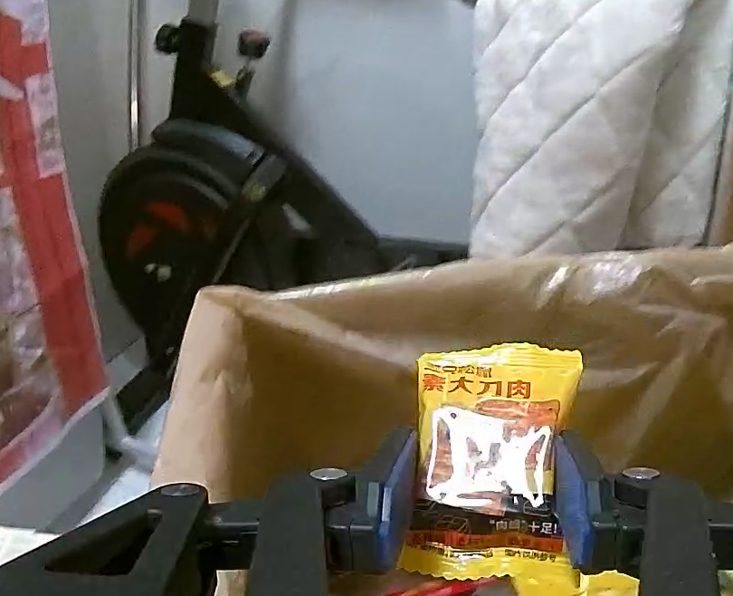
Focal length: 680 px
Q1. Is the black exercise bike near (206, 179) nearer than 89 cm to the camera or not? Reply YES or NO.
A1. NO.

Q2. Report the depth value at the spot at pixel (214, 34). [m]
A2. About 1.042 m.

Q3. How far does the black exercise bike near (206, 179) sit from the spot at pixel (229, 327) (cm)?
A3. About 89.2 cm.

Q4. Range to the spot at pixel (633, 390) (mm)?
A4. About 315 mm.

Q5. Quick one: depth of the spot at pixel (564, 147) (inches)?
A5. About 26.7 in.

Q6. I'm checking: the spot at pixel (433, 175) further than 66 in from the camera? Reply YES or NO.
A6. NO.

